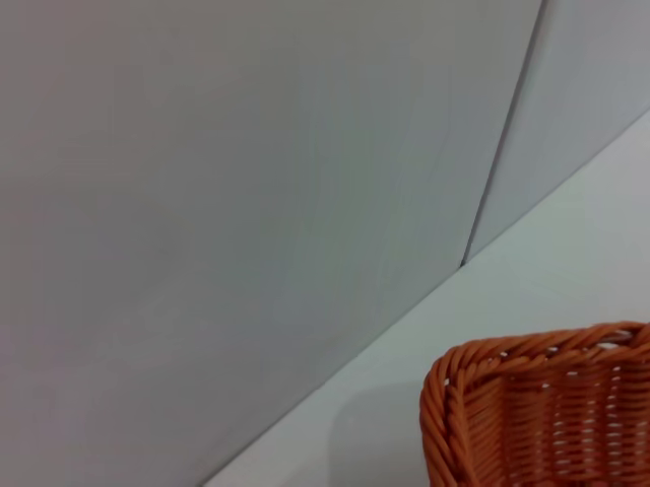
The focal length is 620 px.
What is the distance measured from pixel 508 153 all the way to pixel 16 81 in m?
0.26

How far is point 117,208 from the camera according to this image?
15.4 cm

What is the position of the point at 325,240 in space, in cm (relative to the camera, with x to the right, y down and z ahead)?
(0.3, -0.2, 23.7)

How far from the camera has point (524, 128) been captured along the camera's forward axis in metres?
0.32

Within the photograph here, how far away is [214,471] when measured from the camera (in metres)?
0.29

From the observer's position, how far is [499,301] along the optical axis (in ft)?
1.19

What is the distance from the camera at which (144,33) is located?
132 mm

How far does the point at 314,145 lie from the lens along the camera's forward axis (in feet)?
0.64

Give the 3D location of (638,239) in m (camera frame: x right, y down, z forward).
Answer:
(0.204, -0.004, 0.399)

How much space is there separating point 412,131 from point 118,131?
0.12 metres

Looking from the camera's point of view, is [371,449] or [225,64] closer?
[225,64]

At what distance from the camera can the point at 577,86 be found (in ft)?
1.10

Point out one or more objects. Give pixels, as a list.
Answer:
- orange basket (548, 416)

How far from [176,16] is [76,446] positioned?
0.14m

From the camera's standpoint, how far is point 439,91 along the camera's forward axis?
231 millimetres

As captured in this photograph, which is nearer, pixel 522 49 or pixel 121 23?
pixel 121 23

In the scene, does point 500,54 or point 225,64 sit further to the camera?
point 500,54

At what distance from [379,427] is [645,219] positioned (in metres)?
0.24
